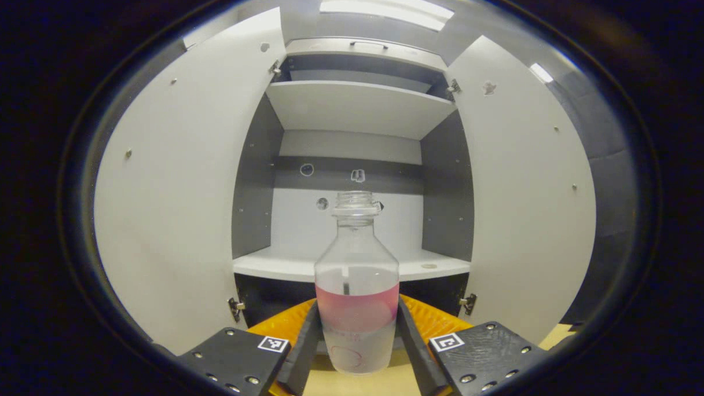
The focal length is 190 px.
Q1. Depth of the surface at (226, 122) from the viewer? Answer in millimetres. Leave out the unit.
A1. 235

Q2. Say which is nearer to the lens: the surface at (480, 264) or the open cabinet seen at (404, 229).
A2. surface at (480, 264)

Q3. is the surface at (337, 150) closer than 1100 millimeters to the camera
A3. yes

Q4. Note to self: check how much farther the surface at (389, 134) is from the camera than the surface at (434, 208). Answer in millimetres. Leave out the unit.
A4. 90

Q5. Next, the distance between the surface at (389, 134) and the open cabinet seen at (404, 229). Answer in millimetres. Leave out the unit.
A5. 392

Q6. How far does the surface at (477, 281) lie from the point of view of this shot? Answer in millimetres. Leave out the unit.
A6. 281

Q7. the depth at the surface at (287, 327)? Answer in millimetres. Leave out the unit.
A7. 86

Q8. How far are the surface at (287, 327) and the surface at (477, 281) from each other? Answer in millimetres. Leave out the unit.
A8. 374

